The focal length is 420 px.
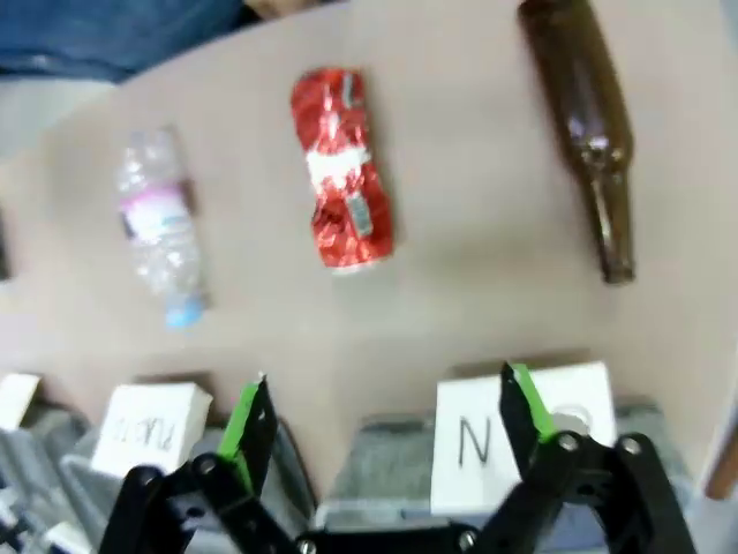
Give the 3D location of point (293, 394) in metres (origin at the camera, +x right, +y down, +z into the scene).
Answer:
(-0.069, 0.100, 0.378)

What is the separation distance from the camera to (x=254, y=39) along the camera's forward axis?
11.74 inches

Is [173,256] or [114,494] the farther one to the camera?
[114,494]

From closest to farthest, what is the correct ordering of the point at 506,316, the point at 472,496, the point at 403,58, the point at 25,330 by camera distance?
the point at 472,496, the point at 403,58, the point at 506,316, the point at 25,330

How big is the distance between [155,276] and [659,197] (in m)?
0.409

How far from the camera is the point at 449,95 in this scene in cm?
27.9

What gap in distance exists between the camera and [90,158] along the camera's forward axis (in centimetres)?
36.6

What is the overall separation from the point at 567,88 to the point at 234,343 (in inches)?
13.45

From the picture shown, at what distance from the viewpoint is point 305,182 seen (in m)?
0.321

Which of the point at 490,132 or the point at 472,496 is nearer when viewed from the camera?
the point at 472,496

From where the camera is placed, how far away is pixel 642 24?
0.224m

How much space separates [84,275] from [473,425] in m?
0.432

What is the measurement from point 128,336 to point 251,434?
14.53 inches

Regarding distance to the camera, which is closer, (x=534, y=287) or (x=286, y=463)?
(x=534, y=287)

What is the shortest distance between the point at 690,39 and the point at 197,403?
53.0 cm

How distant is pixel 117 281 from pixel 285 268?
0.206 metres

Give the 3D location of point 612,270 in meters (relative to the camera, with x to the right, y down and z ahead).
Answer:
(0.163, -0.010, 0.249)

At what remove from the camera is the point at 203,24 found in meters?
0.342

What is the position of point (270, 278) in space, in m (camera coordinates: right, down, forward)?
(-0.083, -0.006, 0.351)

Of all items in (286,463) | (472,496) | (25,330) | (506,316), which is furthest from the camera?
(25,330)

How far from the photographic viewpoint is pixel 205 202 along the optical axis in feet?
1.137

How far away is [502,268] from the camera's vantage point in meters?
0.304

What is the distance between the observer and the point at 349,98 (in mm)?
254
